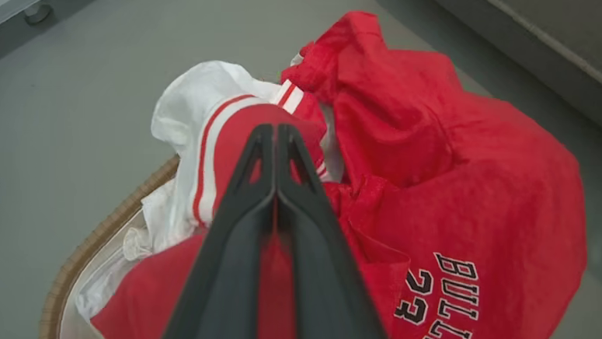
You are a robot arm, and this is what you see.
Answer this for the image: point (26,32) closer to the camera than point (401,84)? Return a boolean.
false
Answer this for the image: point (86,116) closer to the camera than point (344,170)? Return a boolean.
false
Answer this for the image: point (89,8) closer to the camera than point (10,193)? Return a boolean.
false
